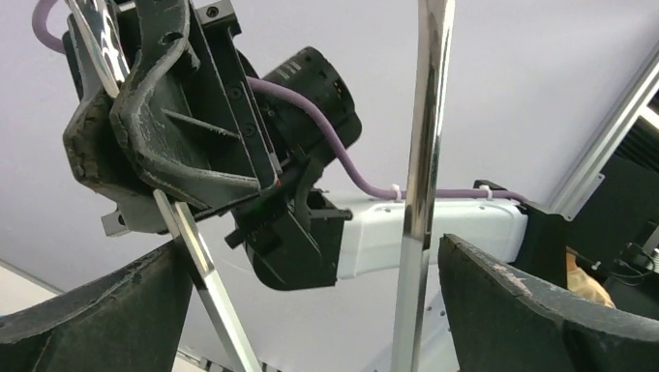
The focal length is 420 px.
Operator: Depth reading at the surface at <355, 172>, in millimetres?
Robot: About 320mm
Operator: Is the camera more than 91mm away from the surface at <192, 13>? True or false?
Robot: True
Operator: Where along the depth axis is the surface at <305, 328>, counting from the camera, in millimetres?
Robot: About 730mm
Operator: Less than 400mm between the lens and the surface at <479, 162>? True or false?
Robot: False
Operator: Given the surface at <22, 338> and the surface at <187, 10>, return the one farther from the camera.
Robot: The surface at <187, 10>
